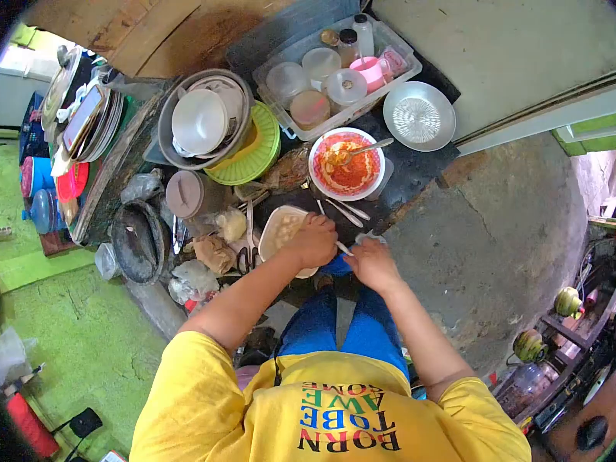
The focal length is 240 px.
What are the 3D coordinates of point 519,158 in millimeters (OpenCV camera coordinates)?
(1283, -439, 966)

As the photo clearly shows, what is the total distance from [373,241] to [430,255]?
82.3 cm

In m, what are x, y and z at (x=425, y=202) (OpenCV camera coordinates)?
(0.607, -0.145, 1.119)

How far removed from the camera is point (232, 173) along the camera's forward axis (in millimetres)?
514

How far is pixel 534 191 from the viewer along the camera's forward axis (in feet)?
3.11

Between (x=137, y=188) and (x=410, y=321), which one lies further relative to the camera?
(x=137, y=188)

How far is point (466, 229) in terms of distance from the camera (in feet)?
3.60

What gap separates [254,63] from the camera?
434mm

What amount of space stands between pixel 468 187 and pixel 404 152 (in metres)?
0.80

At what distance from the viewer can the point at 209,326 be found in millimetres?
322

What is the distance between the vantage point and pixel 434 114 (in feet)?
1.60

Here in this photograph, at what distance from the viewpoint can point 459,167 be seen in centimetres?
103.1

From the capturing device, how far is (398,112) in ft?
1.66

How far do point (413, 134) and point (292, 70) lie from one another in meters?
0.33

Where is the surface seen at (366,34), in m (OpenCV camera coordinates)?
(0.136, -0.487, 0.425)

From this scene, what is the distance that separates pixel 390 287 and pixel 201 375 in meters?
0.37

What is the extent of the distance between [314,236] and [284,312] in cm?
85.6

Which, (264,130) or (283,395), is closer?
(283,395)

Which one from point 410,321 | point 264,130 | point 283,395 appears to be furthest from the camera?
point 264,130

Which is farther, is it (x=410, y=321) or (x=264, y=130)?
(x=264, y=130)

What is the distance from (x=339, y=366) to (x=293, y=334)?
24.8 cm

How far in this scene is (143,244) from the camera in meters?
0.54

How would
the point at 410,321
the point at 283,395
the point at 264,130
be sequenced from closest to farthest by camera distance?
the point at 283,395
the point at 410,321
the point at 264,130
